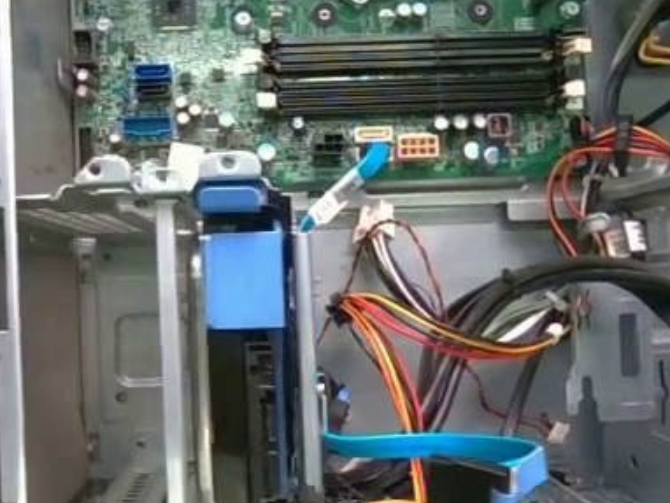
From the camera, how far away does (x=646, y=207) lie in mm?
306

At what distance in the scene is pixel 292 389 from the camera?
0.198 meters

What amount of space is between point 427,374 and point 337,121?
4.97 inches

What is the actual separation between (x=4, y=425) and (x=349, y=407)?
0.198 m

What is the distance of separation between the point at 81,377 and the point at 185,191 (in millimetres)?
176

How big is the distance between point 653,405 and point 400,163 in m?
0.152

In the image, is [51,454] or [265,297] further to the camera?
[51,454]

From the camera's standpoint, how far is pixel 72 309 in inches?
12.45

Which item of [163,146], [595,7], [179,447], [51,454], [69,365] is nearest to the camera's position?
[179,447]

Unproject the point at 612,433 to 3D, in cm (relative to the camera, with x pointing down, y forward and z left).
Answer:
(8.7, 34.0, -13.1)

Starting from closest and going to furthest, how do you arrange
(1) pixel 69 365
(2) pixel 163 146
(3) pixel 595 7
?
1. (1) pixel 69 365
2. (2) pixel 163 146
3. (3) pixel 595 7

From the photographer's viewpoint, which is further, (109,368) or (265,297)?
(109,368)

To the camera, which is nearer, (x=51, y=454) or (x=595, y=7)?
(x=51, y=454)

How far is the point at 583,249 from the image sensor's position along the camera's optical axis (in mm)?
336

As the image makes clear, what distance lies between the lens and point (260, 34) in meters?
0.314

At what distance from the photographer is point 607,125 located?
13.28 inches

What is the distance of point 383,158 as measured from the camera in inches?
11.57

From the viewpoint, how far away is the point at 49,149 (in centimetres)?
28.9

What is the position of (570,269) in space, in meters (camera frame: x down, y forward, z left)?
(0.007, 0.285, -0.093)

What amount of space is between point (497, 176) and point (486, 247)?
0.036 m

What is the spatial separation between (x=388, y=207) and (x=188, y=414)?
0.177 meters

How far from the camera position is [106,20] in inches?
12.78

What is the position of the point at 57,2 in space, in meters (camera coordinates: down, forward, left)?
(-0.114, 0.308, 0.127)
